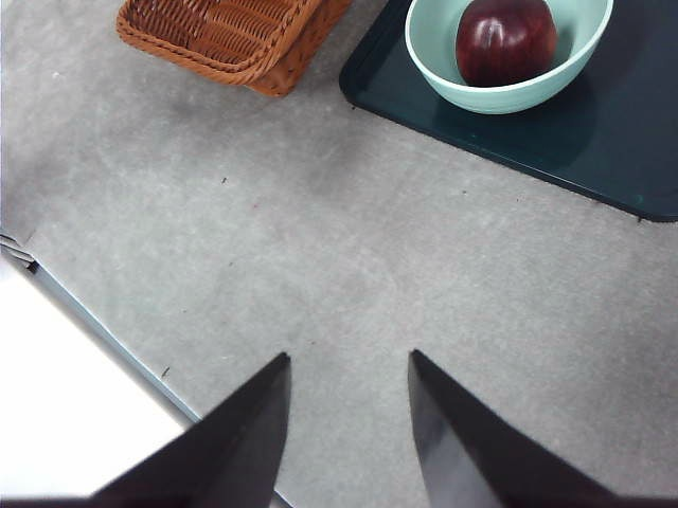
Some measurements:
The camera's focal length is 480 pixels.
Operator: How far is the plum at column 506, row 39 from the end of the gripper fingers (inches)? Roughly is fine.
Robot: It measures 10 inches.
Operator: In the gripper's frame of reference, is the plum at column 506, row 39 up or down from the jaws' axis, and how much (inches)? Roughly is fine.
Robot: The gripper should go 3 inches up.
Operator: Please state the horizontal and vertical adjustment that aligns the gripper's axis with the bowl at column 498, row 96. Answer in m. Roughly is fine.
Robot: Shift 0.09 meters right and 0.06 meters up.
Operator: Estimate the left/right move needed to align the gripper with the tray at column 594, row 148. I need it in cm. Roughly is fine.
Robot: Should be 15 centimeters right.
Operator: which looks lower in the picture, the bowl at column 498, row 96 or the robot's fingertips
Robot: The robot's fingertips are lower in the picture.
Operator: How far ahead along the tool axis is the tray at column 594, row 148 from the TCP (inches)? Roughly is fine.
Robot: Around 8 inches forward.
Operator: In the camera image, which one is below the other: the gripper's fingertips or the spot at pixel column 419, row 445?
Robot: In the camera image, the spot at pixel column 419, row 445 is below the gripper's fingertips.
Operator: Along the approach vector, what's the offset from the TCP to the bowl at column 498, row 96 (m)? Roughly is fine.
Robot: That'd be 0.19 meters.
